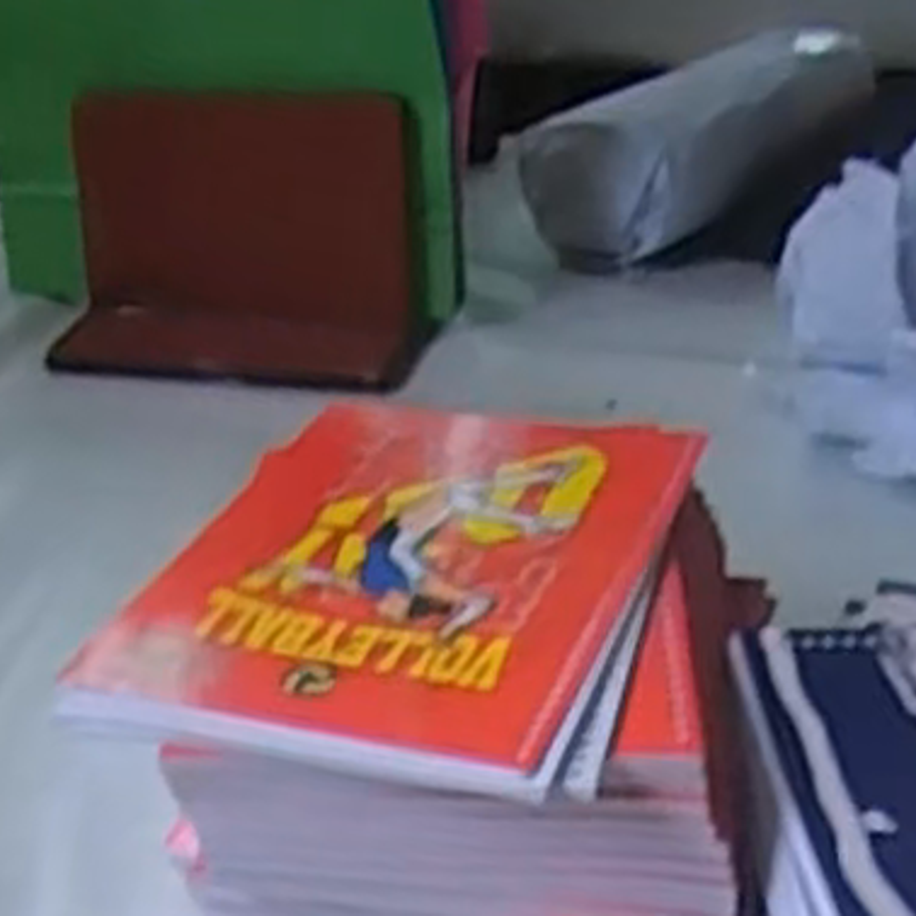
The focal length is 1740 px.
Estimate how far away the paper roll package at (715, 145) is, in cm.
109.7
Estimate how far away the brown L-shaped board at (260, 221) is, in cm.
91.4
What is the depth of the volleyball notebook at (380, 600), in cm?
54.9
